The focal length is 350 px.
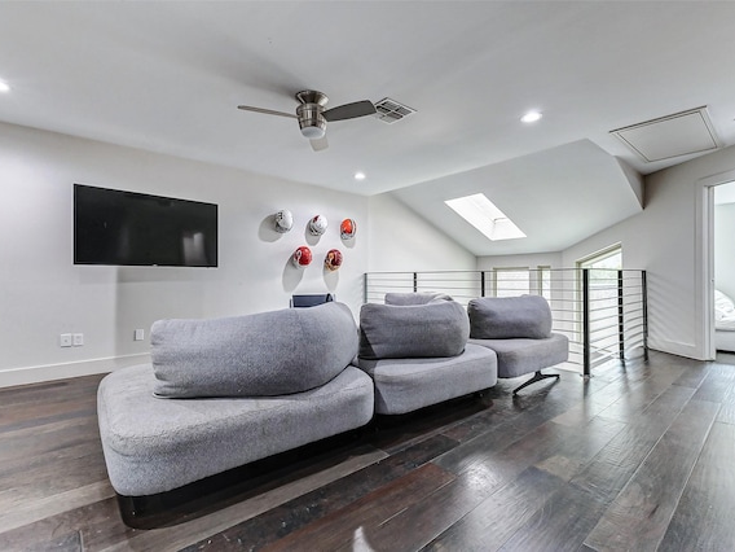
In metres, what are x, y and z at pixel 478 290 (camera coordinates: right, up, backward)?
(2.45, -0.33, -7.57)

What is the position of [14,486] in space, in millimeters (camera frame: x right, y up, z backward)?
(-1605, -960, -1665)

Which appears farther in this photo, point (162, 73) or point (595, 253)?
point (595, 253)

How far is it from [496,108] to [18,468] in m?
3.83

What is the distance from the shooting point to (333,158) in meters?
4.14

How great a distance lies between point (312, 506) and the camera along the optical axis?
4.74 feet

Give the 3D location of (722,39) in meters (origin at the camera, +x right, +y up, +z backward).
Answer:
(2.09, 1.39, -1.97)

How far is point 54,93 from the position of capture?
2737 millimetres

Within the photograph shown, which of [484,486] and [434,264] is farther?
[434,264]

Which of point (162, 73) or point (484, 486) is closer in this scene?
point (484, 486)

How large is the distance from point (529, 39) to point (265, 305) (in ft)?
13.3

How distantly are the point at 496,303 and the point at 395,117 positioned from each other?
6.10 ft

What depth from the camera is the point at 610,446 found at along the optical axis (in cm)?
189

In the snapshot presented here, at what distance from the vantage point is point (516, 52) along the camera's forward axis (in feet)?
7.03

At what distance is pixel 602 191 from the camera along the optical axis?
450cm

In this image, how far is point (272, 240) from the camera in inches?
191

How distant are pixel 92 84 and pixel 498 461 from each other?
362cm

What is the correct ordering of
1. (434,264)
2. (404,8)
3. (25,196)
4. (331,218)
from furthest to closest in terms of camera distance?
(434,264)
(331,218)
(25,196)
(404,8)

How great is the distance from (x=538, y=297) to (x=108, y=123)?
4.23 metres

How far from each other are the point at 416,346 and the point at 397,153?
8.19 feet

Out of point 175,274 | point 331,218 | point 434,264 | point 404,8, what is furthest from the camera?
point 434,264

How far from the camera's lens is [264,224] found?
4787mm

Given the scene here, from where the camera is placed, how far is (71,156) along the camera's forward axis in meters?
3.55
